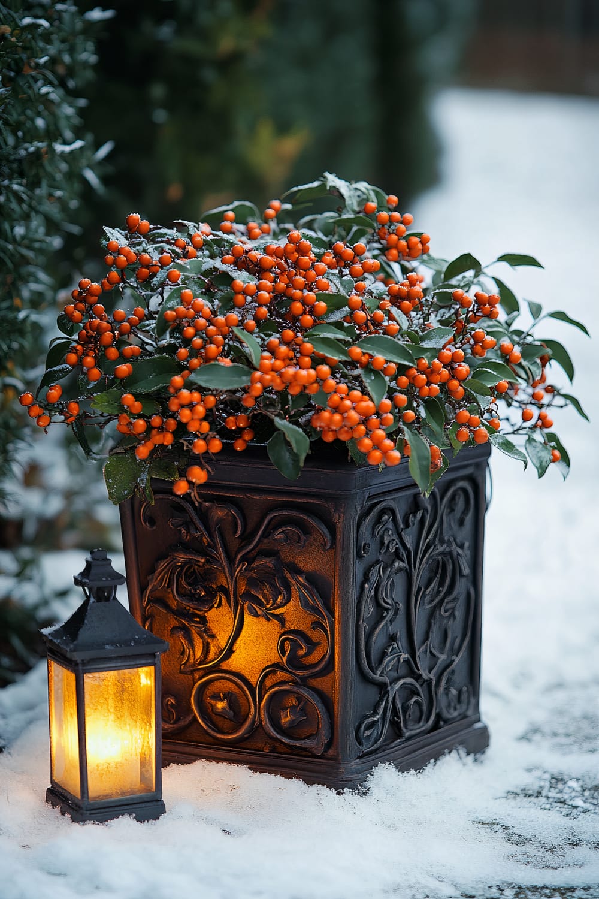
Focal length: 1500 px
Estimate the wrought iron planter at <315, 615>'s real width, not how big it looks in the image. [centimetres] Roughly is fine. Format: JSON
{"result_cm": 26}

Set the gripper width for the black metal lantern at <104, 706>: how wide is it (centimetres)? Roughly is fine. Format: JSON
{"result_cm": 8}

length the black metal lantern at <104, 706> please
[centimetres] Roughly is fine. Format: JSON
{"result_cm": 21}

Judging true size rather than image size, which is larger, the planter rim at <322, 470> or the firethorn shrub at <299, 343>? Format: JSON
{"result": "firethorn shrub"}

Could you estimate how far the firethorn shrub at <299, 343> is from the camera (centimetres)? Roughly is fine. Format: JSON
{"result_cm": 112}

